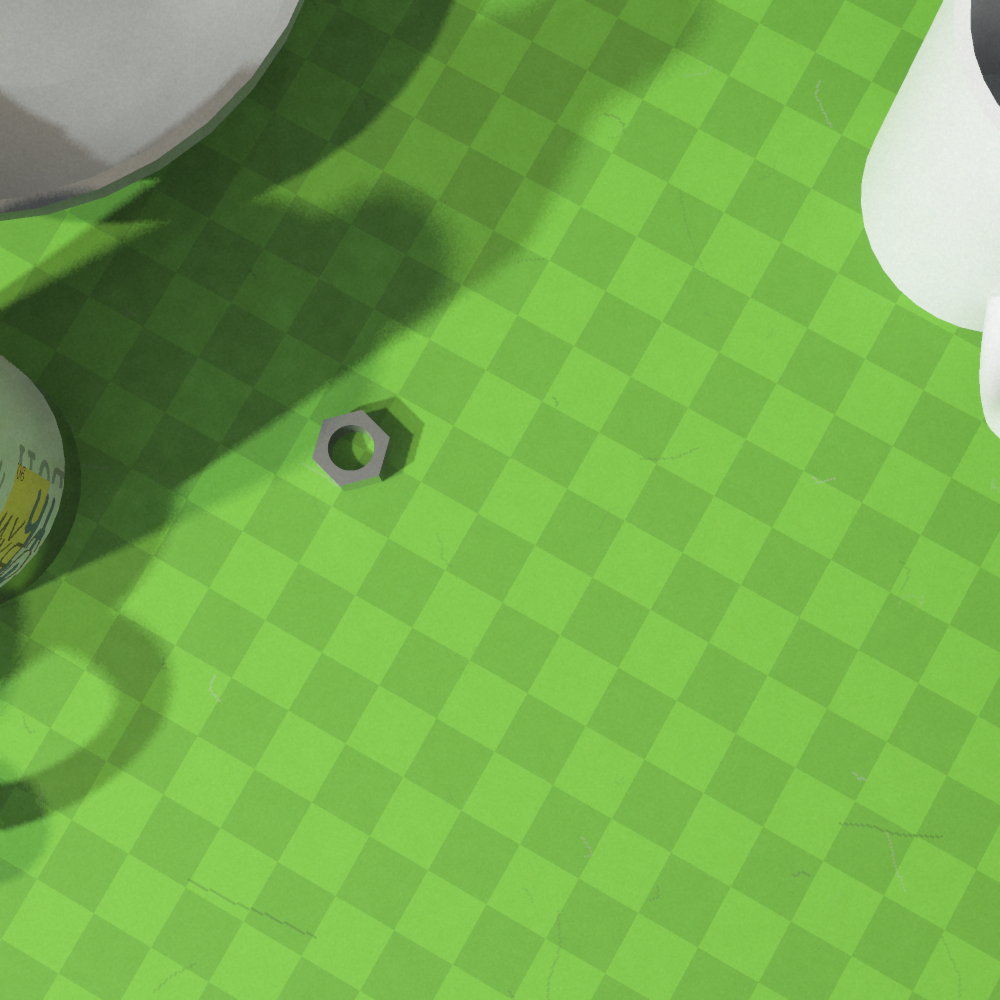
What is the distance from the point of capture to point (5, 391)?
377mm

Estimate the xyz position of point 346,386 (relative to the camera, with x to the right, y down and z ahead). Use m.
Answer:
(-0.036, -0.027, 0.433)

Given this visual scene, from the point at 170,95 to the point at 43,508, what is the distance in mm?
104

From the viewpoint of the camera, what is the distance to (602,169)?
439 millimetres

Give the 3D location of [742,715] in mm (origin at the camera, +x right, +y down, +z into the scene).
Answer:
(55, 49, 418)

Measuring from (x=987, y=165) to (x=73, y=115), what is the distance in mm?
218

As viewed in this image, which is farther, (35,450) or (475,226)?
(475,226)

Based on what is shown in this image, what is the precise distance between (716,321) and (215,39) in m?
0.14

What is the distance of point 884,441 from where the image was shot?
0.43 m

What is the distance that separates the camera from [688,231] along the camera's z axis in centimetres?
43.6

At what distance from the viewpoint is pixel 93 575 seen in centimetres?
42.7

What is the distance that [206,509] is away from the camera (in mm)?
429

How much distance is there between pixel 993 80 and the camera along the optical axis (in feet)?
1.43

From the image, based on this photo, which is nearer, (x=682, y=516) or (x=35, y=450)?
(x=35, y=450)

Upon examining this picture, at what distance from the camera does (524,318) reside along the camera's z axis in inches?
17.08

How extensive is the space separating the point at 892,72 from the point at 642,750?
0.567ft
